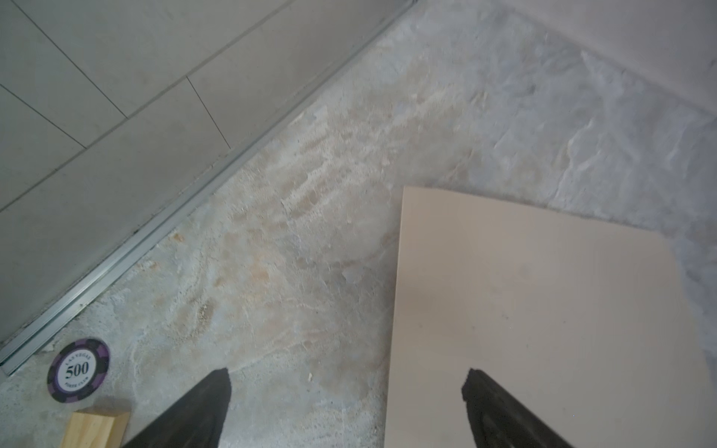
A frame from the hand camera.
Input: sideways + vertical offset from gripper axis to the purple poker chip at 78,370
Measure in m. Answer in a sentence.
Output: The sideways and vertical offset from the gripper's axis to the purple poker chip at 78,370 is 0.193 meters left and 0.074 meters down.
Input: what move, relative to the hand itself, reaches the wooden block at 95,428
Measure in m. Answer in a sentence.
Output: The wooden block at 95,428 is 0.168 meters left, 0.094 meters down and 0.036 meters forward.
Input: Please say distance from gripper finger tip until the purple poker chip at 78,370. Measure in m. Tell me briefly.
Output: Estimated at 0.216 meters.
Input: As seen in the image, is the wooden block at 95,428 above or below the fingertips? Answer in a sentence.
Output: In the image, the wooden block at 95,428 is below the fingertips.
